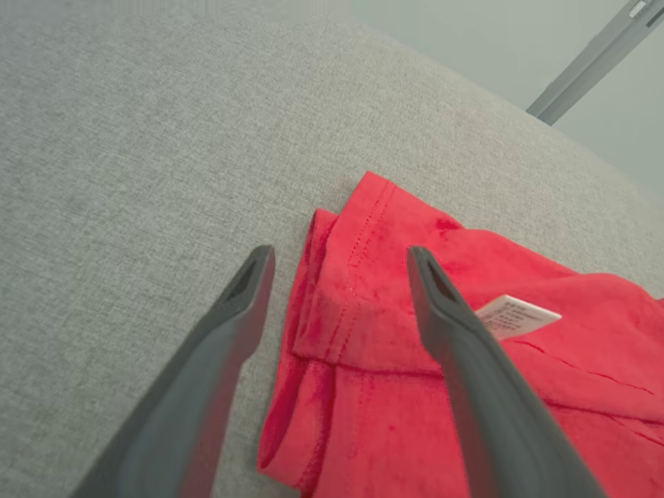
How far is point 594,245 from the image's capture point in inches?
9.53

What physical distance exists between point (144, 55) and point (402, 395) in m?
0.218

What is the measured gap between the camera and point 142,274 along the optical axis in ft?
0.417

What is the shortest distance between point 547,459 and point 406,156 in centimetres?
18.5

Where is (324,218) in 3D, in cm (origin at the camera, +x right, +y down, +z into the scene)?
(-0.4, -1.5, 16.1)

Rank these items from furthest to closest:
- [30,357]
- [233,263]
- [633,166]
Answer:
[633,166] → [233,263] → [30,357]

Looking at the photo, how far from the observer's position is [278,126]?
187 mm

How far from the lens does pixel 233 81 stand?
19.4cm

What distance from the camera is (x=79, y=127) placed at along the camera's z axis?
0.146 m

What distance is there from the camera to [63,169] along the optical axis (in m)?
0.134

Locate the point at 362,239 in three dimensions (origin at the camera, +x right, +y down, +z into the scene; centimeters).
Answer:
(1.5, -0.5, 16.0)

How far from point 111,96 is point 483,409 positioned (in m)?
0.197

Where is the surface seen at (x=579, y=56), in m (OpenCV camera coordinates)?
(0.428, -0.333, 0.556)

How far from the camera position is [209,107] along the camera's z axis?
0.177 meters

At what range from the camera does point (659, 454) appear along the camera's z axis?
0.512ft

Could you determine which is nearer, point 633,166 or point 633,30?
point 633,30

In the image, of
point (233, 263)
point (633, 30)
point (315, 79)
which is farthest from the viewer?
point (633, 30)

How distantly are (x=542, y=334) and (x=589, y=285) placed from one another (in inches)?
1.88

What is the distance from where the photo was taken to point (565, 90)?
60.4cm

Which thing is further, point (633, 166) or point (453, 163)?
point (633, 166)

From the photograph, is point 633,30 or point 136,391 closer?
point 136,391

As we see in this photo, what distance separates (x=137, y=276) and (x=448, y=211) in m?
0.165

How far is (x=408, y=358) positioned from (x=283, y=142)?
0.125 meters
